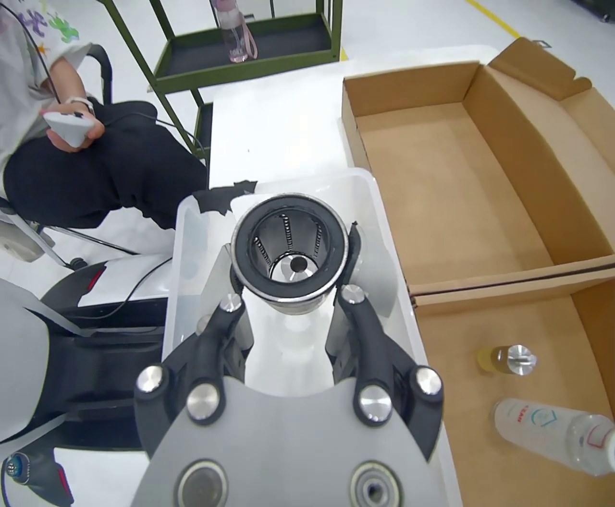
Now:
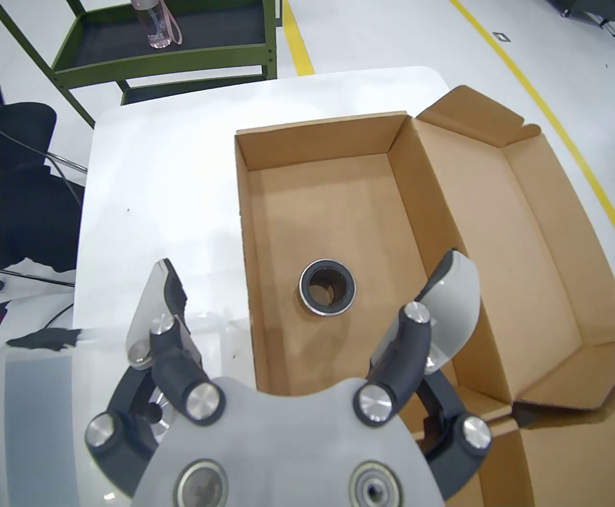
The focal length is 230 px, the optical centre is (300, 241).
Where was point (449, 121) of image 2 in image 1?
[515, 70]
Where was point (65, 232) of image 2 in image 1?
[185, 180]
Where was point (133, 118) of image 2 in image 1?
[245, 92]
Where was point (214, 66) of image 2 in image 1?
[285, 72]
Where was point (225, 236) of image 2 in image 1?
[332, 165]
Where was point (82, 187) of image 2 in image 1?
[192, 154]
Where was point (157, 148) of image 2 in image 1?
[267, 109]
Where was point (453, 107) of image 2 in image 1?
[517, 55]
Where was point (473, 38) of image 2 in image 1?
hidden
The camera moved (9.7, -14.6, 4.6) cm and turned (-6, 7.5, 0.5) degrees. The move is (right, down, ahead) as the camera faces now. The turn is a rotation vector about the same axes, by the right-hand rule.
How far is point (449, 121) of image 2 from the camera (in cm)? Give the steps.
Match in image 1: (515, 70)
Lens distortion: too large to triangulate
Depth by eye ≈ 26.9 cm
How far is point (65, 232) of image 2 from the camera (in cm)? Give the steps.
Match in image 1: (185, 180)
Lens distortion: too large to triangulate
Depth by eye ≈ 34.8 cm
